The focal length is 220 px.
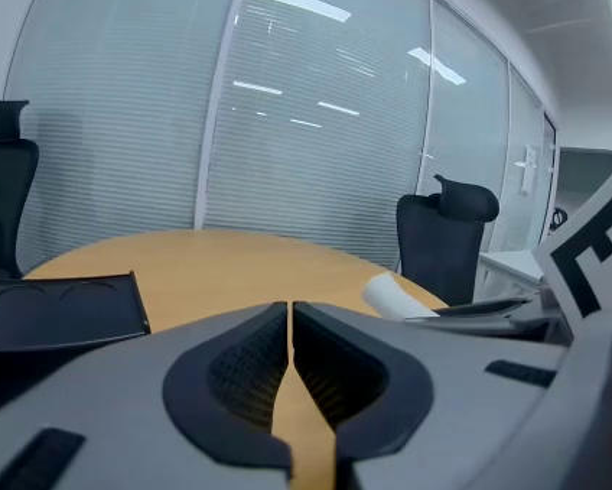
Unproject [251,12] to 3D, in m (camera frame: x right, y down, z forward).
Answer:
(-0.210, -0.939, 0.564)

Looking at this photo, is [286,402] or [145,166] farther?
[145,166]

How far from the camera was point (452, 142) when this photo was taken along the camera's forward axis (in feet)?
3.74

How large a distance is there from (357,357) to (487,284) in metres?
1.48

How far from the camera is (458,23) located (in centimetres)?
88.0

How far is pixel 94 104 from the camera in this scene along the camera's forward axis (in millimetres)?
510

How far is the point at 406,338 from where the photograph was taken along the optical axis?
0.252ft

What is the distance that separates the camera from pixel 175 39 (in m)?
0.52

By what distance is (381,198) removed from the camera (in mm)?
1073

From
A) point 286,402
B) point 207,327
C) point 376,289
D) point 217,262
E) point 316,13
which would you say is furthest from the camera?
point 316,13

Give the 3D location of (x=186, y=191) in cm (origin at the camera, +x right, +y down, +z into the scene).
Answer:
(-46.6, -19.7, 76.2)

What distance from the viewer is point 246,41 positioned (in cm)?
61.1

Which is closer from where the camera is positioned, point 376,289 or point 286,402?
point 376,289

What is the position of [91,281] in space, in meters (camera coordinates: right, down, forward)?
(-0.306, 0.069, 0.240)

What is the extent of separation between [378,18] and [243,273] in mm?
1347

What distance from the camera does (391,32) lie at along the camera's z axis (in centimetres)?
77.8

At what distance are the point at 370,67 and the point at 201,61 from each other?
77.6 cm

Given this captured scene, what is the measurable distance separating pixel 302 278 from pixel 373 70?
1006mm

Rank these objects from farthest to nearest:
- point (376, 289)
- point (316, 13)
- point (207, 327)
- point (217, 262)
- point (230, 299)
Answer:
point (316, 13) > point (217, 262) > point (230, 299) > point (376, 289) > point (207, 327)

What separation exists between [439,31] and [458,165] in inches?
35.09

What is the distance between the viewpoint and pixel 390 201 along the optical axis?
1.10 m

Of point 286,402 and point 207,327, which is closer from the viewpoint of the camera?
point 207,327

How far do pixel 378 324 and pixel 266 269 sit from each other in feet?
1.70
